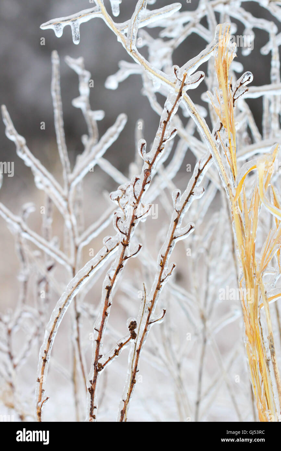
Taking depth into account, what's the distance between the frozen plant stem at 128,233 and the ice-covered twig at 163,274? Answer in millimetres. Roughly is fine. Leave out the unit. Answer: 34
does the camera sit more than 450 mm from the frozen plant stem at 128,233
Answer yes or no. Answer: No.
For this image, determine the depth of the ice-covered twig at 163,274. Answer in millimetres. Roughly is fine. Leave out the unit. Answer: 282
Kindly provide the distance between the spot at pixel 146,312 and the spot at pixel 258,370. Answer in millimetres. Roughly is fine. Leave out the unit. Answer: 75
How far from the camera would you say the spot at pixel 267,335 is? Answer in millimetres. Roughly is fine. Leave out the unit. Answer: 275
Calculate the distance from the spot at pixel 214,138 to the spot at pixel 267,335. Answer in millimetres. Roughly is fine. Leave out the unit. Answer: 126
